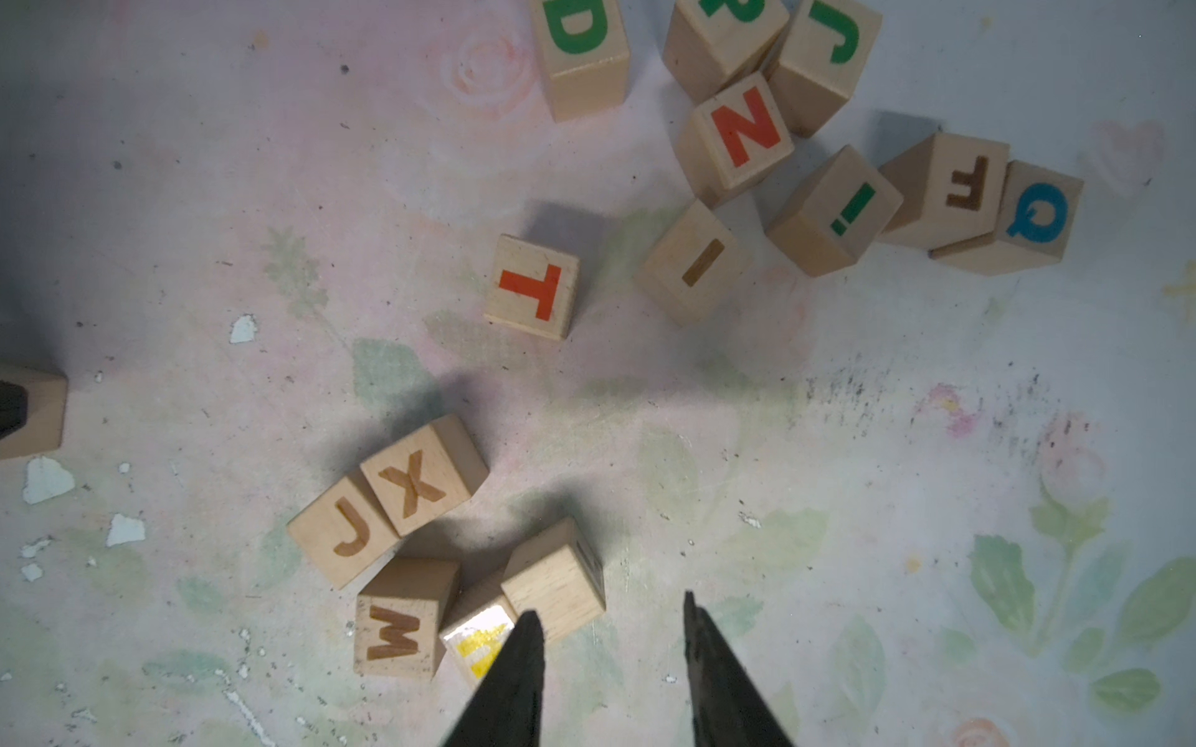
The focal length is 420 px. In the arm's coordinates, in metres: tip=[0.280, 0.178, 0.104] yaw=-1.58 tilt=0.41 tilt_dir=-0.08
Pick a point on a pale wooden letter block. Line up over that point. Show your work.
Pale wooden letter block: pixel (405, 600)
Going straight down, the gripper lands at: (605, 493)
Error right in the picture ≈ -0.076 m
Error up in the picture ≈ -0.029 m
Picture right, in the arm's axes = (cos(yaw), sin(yaw)) = (cos(-1.58), sin(-1.58)) = (-0.009, -1.000)
Picture up, in the arm's axes = (-sin(yaw), cos(yaw)) = (1.000, -0.009)
Move = error right × picture right + error up × picture up = -0.076 × (-0.009, -1.000) + (-0.029) × (1.000, -0.009) = (-0.028, 0.076) m
Goal = tip + move = (0.280, 0.178) + (-0.028, 0.076) = (0.252, 0.254) m
Distance to move = √((-0.028)² + 0.076²) = 0.081 m
Lined up before the move (within 0.02 m)? 0.081 ≥ 0.02, so no
